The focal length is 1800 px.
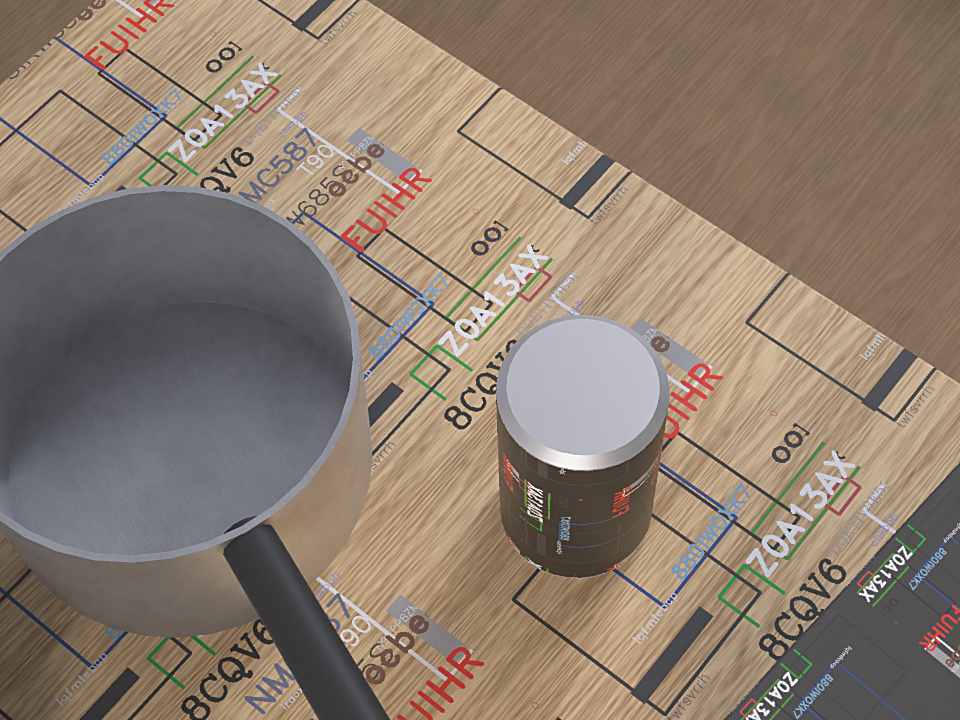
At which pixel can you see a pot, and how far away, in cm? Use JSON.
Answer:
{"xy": [185, 423], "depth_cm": 80.9}

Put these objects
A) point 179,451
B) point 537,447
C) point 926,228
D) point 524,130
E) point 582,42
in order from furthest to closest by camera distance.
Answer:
point 582,42 → point 926,228 → point 524,130 → point 179,451 → point 537,447

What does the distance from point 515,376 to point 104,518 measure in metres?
0.216

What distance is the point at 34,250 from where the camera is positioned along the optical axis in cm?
75.8

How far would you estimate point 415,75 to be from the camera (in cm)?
90.0

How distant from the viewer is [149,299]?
829mm

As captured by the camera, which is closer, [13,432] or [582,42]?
[13,432]

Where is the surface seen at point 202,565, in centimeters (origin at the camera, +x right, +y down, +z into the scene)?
(-10.7, 8.0, 69.6)

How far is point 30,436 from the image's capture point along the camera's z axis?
80.8 centimetres

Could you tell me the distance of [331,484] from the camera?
28.39 inches

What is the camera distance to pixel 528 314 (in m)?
0.835

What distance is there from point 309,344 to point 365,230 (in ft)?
0.223

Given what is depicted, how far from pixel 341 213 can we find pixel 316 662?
280 mm

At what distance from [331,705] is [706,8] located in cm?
154.1

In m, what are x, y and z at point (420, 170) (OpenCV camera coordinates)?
(-0.029, -0.092, 0.873)

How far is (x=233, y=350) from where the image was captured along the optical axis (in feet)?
2.708

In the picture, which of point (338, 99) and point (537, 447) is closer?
point (537, 447)

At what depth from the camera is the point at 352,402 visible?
0.710 m
